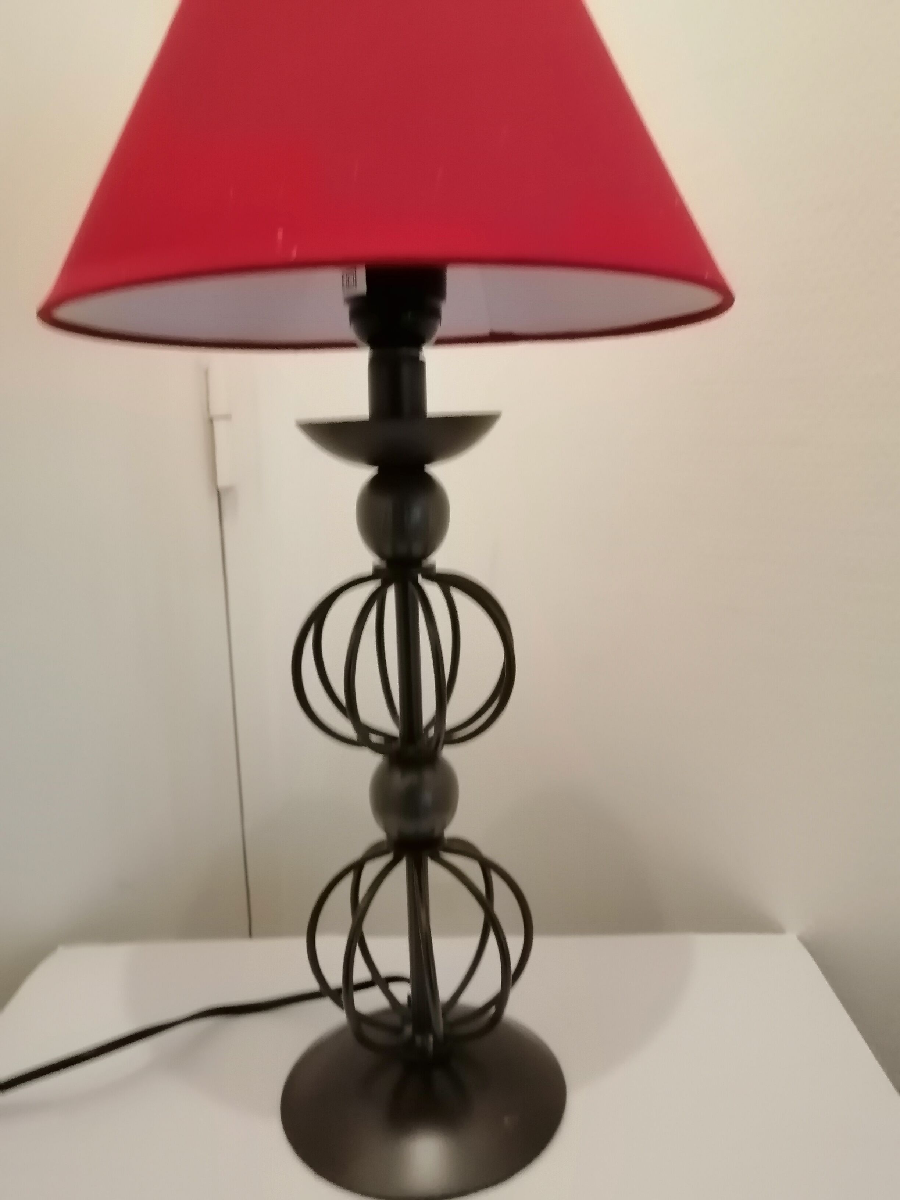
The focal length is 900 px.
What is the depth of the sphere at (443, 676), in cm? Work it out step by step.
Endpoints: (291, 664), (515, 664)
True size ~ 10.9 cm
Size in the image = 515 - 291 = 224 px
Distance from the camera = focal length * true size / size in the image = 900 * 10.9 / 224 = 43.8 cm
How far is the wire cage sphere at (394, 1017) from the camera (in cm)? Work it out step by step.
Endpoints: (306, 943), (533, 943)
True size ~ 11.8 cm
Size in the image = 533 - 306 = 227 px
Distance from the camera = focal length * true size / size in the image = 900 * 11.8 / 227 = 46.8 cm
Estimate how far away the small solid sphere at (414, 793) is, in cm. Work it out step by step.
Endpoints: (369, 796), (458, 796)
True size ~ 4.4 cm
Size in the image = 458 - 369 = 89 px
Distance from the camera = focal length * true size / size in the image = 900 * 4.4 / 89 = 44.5 cm
